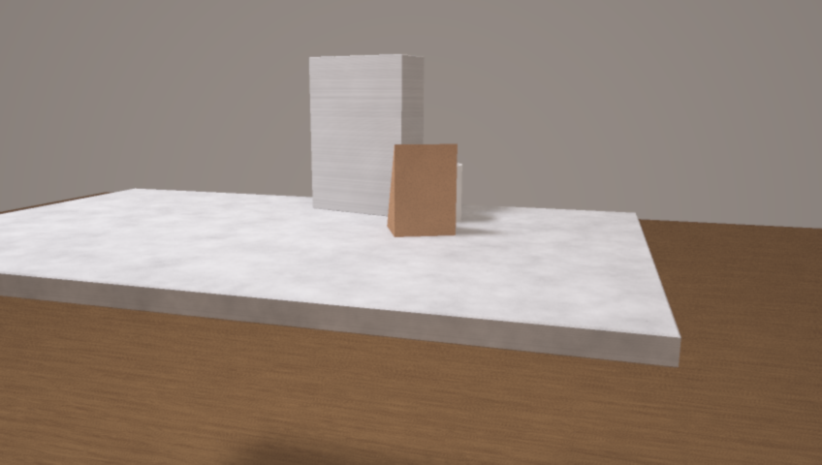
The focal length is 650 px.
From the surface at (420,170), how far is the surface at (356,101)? roughly 23.5 cm
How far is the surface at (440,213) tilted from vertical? roughly 0 deg
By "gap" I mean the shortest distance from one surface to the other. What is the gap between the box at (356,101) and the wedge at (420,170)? roughly 6.5 cm
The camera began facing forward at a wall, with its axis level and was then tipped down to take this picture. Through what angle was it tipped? roughly 12 deg
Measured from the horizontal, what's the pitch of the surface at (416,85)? roughly 90 deg
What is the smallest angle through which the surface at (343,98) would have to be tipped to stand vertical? roughly 0 deg
